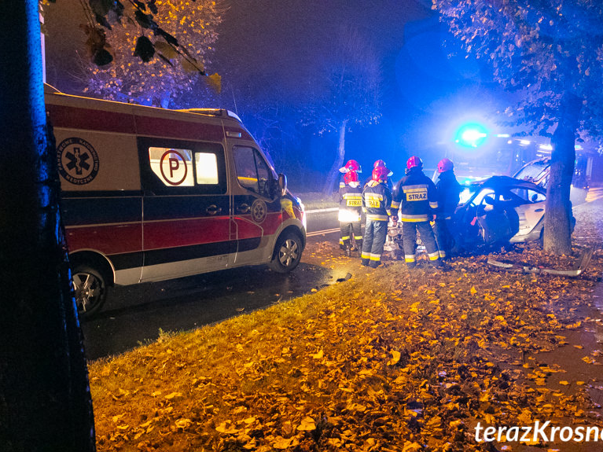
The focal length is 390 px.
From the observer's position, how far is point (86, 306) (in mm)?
5185

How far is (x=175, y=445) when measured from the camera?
2.70 m

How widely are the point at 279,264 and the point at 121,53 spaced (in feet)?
40.1

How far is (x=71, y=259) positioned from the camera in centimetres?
496

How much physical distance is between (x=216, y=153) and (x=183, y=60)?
3.90 metres

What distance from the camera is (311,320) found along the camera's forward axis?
4.99m

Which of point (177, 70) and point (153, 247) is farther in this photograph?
point (177, 70)

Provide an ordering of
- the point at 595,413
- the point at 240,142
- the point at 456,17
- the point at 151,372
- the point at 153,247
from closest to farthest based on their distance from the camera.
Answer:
the point at 595,413
the point at 151,372
the point at 153,247
the point at 240,142
the point at 456,17

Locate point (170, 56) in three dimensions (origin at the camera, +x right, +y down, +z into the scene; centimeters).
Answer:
(-82, -106, 250)

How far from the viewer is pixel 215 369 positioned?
375 cm

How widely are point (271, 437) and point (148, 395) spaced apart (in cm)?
123

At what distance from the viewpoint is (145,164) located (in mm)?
5415

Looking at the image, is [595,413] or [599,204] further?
[599,204]

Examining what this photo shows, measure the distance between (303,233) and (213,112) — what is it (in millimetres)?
2975

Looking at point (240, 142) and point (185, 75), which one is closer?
point (240, 142)

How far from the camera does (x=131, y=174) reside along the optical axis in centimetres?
530

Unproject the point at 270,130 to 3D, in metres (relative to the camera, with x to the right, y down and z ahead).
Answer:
(-2.15, -6.77, 27.81)

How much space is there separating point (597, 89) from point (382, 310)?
6.16 m

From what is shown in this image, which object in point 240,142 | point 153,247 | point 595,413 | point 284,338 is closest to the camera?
point 595,413

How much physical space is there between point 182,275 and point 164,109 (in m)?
2.45

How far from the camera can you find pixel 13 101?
1.71 meters

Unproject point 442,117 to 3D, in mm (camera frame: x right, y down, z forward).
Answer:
(15774, -12152, 43541)

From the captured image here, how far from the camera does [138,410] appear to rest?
10.1ft
